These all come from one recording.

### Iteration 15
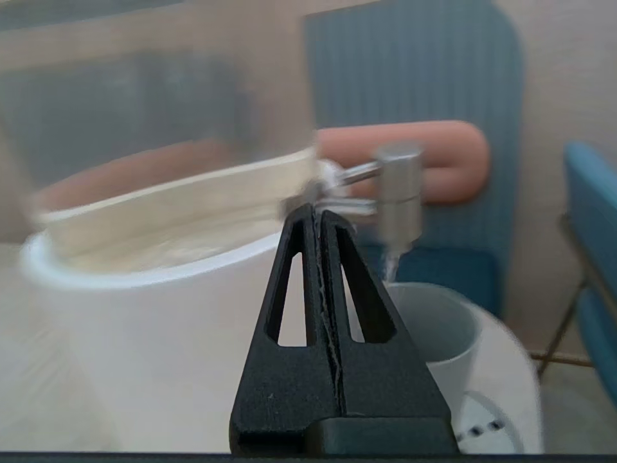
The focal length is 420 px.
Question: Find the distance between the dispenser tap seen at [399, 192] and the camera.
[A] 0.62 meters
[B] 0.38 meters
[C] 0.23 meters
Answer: C

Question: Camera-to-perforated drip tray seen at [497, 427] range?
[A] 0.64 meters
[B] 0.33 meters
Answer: B

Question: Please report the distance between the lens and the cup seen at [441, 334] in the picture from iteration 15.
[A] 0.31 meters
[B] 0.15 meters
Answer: A


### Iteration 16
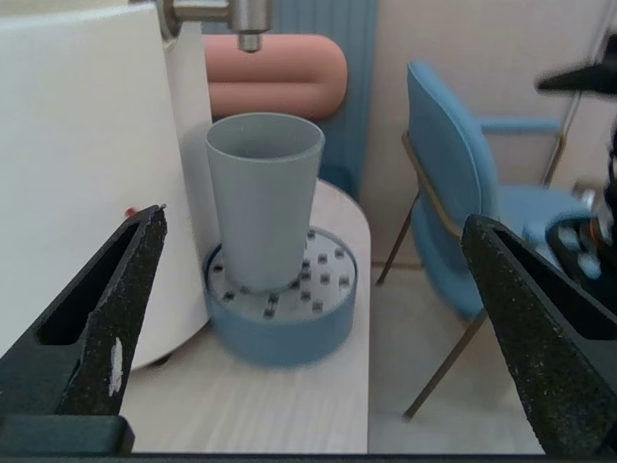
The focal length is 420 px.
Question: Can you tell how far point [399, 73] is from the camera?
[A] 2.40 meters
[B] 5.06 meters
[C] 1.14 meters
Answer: C

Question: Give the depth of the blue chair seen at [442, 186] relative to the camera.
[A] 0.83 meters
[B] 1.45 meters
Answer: A

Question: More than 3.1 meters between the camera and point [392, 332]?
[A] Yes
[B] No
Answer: B

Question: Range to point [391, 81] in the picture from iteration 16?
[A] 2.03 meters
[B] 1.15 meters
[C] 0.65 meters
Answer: B

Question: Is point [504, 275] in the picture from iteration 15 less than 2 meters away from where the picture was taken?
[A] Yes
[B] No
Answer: A

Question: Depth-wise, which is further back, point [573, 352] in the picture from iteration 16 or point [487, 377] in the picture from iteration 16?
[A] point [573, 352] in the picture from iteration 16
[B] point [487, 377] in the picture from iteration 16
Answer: B

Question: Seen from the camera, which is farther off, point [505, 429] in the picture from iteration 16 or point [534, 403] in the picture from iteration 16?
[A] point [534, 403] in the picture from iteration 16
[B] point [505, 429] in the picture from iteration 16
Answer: B

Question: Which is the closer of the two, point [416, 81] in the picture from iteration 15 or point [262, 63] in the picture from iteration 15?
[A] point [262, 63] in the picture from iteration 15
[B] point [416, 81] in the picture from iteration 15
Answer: A

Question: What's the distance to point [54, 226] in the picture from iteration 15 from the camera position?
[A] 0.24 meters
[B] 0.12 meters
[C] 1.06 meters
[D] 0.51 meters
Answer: A

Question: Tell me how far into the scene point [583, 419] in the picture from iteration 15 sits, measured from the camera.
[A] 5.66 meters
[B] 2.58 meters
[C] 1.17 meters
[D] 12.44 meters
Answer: C

